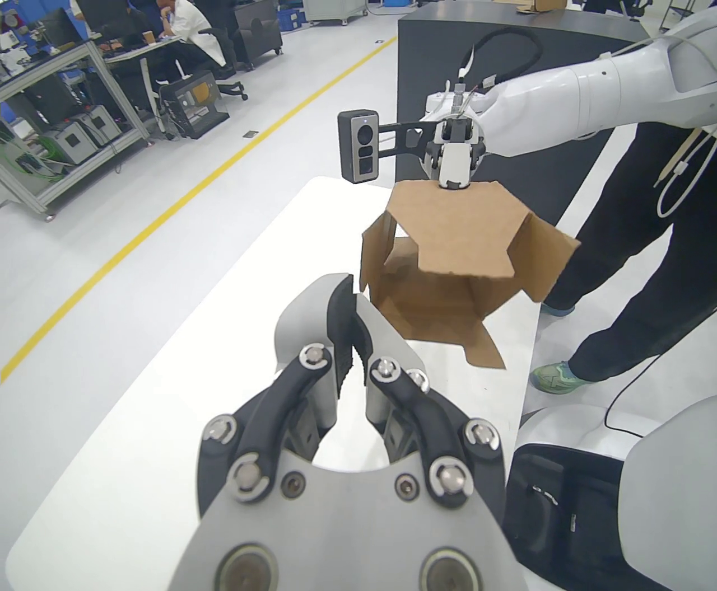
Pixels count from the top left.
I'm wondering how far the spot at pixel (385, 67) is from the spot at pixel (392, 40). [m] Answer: Somewhere around 1.201 m.
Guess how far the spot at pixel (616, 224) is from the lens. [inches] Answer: Roughly 26.3 in.
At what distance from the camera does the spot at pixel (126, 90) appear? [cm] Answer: Approximately 225.3 cm.
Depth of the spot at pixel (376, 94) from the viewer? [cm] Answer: Roughly 261.2 cm from the viewpoint.
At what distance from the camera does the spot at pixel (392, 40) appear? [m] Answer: Looks like 3.659 m.
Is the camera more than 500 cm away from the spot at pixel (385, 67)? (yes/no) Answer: No.
